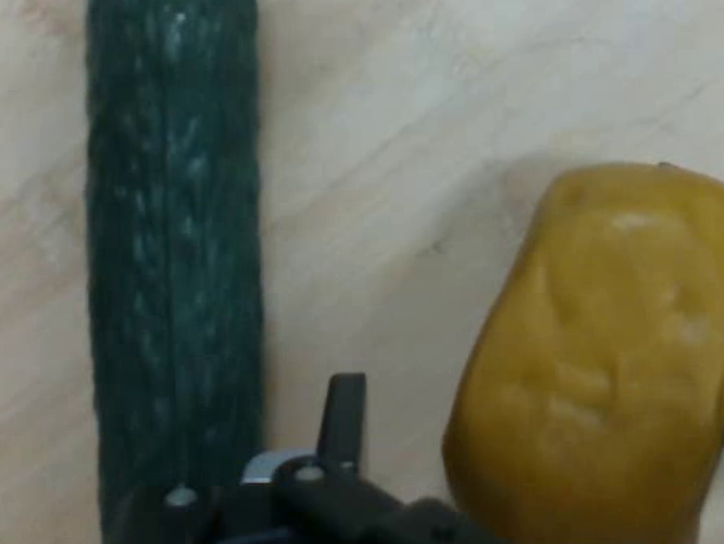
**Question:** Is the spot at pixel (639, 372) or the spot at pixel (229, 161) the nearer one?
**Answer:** The spot at pixel (639, 372) is closest.

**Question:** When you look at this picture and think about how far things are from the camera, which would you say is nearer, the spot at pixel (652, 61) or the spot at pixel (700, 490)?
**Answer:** The spot at pixel (700, 490) is the nearer one.

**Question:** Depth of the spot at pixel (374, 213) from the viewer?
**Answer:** Its depth is about 23.9 centimetres.

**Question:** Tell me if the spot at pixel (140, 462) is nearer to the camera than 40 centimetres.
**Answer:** Yes

